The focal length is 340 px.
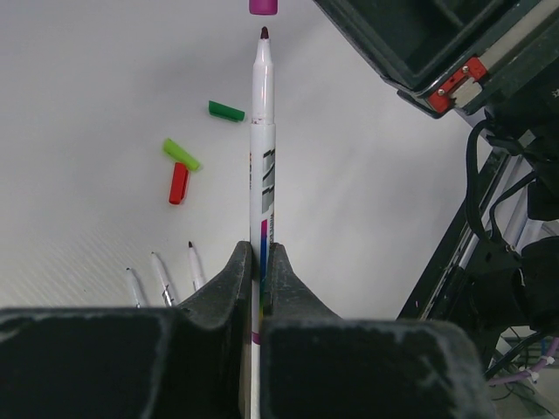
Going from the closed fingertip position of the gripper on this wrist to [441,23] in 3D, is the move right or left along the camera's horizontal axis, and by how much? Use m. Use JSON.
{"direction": "right", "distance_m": 0.054}

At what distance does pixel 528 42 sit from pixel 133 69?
367 mm

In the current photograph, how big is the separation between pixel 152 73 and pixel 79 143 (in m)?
0.114

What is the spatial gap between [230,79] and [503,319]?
1.356 feet

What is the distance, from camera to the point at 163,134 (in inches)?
13.95

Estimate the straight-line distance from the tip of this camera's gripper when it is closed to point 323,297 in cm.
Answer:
21.8

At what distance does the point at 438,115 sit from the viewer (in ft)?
0.422

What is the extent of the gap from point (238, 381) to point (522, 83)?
126 millimetres

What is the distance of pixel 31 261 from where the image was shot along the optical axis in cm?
27.5

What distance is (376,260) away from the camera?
38.9 centimetres

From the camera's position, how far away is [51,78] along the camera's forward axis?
0.335 m

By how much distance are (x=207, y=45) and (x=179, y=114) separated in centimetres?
11.1

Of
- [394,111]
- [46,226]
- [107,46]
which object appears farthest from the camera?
[394,111]

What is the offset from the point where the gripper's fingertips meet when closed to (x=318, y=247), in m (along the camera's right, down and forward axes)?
(0.042, 0.020, 0.220)

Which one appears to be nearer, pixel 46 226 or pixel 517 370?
pixel 46 226

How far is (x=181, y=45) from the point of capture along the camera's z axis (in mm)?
403

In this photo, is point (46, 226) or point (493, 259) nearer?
point (46, 226)

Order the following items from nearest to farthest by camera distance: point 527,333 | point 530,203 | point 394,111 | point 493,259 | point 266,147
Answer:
point 266,147 → point 530,203 → point 527,333 → point 493,259 → point 394,111

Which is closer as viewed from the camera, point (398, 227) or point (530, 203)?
point (530, 203)

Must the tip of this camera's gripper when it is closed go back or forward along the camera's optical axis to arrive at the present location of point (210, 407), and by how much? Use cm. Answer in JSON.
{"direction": "back", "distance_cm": 9.2}

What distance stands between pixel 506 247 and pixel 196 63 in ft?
1.506

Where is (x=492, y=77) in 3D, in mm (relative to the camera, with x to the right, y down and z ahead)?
(71, -45, 113)

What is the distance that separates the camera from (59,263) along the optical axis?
11.07 inches

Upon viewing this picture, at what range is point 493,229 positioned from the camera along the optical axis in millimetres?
464

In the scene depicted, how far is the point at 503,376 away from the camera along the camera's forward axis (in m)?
0.408

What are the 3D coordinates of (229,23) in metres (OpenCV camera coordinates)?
(-0.064, -0.246, 0.441)

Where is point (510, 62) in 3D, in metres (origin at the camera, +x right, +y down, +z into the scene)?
(0.077, -0.049, 0.112)
